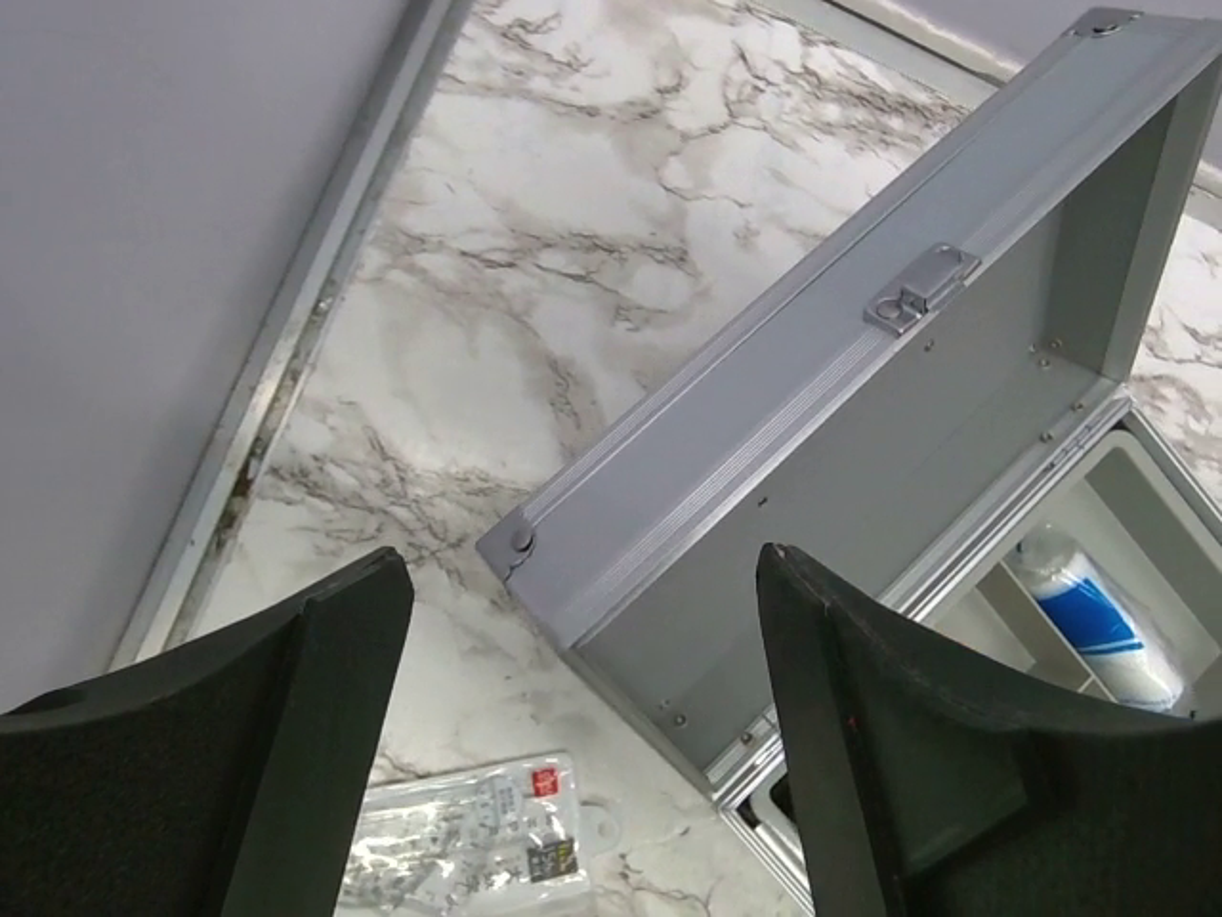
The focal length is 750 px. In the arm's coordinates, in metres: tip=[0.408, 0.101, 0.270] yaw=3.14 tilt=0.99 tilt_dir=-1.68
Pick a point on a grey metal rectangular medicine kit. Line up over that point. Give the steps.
Grey metal rectangular medicine kit: pixel (919, 400)
Where the gripper would land: (568, 560)
Gap right in the picture ≈ 0.146 m
Gap up in the picture ≈ 0.059 m
Picture right, in the arm's axes = (cos(yaw), sin(yaw)) = (cos(3.14), sin(3.14)) = (-1.000, 0.002)
Picture up, in the arm's axes = (-sin(yaw), cos(yaw)) = (-0.002, -1.000)
Move = gap right × picture right + gap up × picture up = 0.146 × (-1.000, 0.002) + 0.059 × (-0.002, -1.000) = (-0.146, -0.059) m
Goal = tip + move = (0.408, 0.101) + (-0.146, -0.059) = (0.262, 0.042) m
Length of the move = √((-0.146)² + (-0.059)²) = 0.157 m
Lined up already (within 0.02 m)? 0.157 ≥ 0.02, so no
